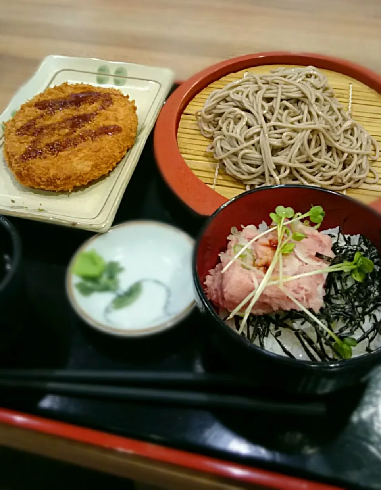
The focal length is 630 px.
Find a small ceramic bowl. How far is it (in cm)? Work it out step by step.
Position in the image: (135, 279)
Edges: (75, 310), (193, 249)
Size in the image = sqrt((193 - 75)^2 + (310 - 249)^2) = 133 px
Real size ≈ 9.7 cm
Distance from the camera = focal length * real size / size in the image = 630 * 9.7 / 133 = 45.9 cm
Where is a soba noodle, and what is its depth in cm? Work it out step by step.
Position in the image: (287, 131)
Edges: (203, 108), (377, 158)
Size in the image = sqrt((377 - 203)^2 + (158 - 108)^2) = 181 px
Real size ≈ 15.3 cm
Distance from the camera = focal length * real size / size in the image = 630 * 15.3 / 181 = 53.3 cm
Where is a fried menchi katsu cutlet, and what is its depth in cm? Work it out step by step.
Position in the image: (70, 135)
Edges: (6, 161), (135, 109)
Size in the image = sqrt((135 - 6)^2 + (161 - 109)^2) = 139 px
Real size ≈ 11.6 cm
Distance from the camera = focal length * real size / size in the image = 630 * 11.6 / 139 = 52.6 cm
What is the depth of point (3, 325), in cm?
41.4
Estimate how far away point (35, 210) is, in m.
0.489
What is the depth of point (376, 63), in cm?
65.1
